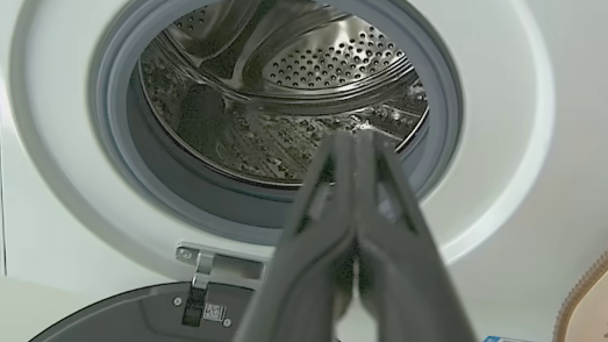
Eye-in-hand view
Tell me how far into the scene the point at [135, 54] sits, measured from the camera. Answer in mm.
Answer:
487 mm
Tell me how far into the scene the point at [600, 218] sits, measured from the camera. Answer in mm.
Answer:
581 mm
Tell me how far into the scene the point at [197, 194] sits, measured from the camera. Answer in mm.
Answer:
642 mm
Tell me how far into the scene the point at [92, 212] sits, measured from the camera. Answer in mm.
Answer:
636 mm
Tell me how far into the scene the point at [116, 71] sits, measured from the camera. Answer in mm.
Answer:
505 mm
